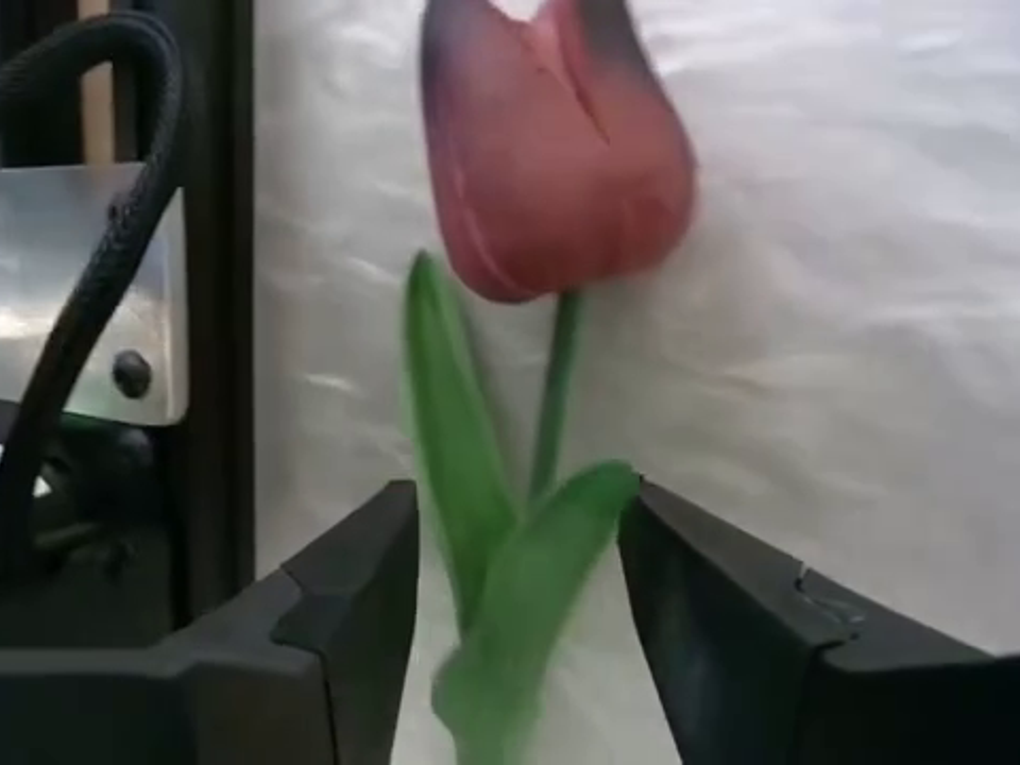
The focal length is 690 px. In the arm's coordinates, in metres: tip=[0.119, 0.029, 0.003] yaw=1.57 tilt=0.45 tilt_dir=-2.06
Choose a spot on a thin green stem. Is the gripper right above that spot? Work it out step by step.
Thin green stem: at (545, 443)
Spot straight below the gripper: (572, 463)
Error right in the image ≈ -0.006 m
Error up in the image ≈ 0.003 m
Image right, in the arm's axes = (cos(yaw), sin(yaw)) = (cos(1.57), sin(1.57)) = (0.001, 1.000)
Image up, in the arm's axes = (-sin(yaw), cos(yaw)) = (-1.000, 0.001)
Move = error right × image right + error up × image up = -0.006 × (0.001, 1.000) + 0.003 × (-1.000, 0.001) = (-0.003, -0.006) m
Goal = tip + move = (0.119, 0.029) + (-0.003, -0.006) = (0.116, 0.023) m
Length of the move = √((-0.003)² + (-0.006)²) = 0.007 m
Lined up (within 0.02 m)? 0.007 < 0.02, so yes
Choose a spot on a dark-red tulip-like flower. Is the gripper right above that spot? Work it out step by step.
Dark-red tulip-like flower: at (553, 130)
Spot straight below the gripper: (572, 463)
Error right in the image ≈ 0.005 m (measured in the arm's xy plane; from this camera angle, the point appears left of the landing spot)
Error up in the image ≈ 0.057 m
Image right, in the arm's axes = (cos(yaw), sin(yaw)) = (cos(1.57), sin(1.57)) = (0.001, 1.000)
Image up, in the arm's axes = (-sin(yaw), cos(yaw)) = (-1.000, 0.001)
Move = error right × image right + error up × image up = 0.005 × (0.001, 1.000) + 0.057 × (-1.000, 0.001) = (-0.057, 0.005) m
Goal = tip + move = (0.119, 0.029) + (-0.057, 0.005) = (0.062, 0.034) m
Length of the move = √((-0.057)² + 0.005²) = 0.057 m
Lined up (within 0.02 m)? 0.057 ≥ 0.02, so no
